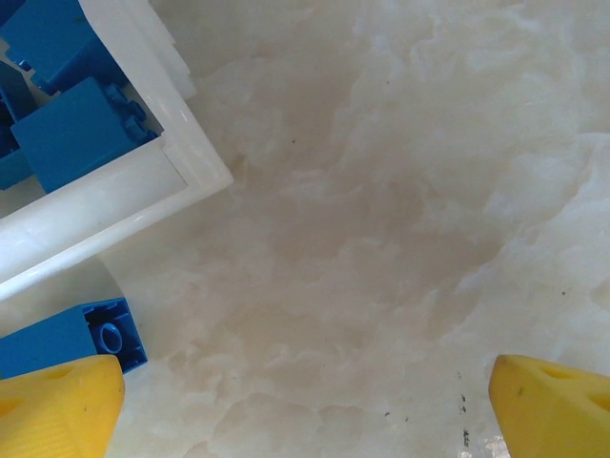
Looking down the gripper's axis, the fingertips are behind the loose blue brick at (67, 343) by 4.0 centimeters.
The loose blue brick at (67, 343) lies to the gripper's left.
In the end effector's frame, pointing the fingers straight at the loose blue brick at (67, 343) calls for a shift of 9.0 centimeters to the left and 2.6 centimeters down.
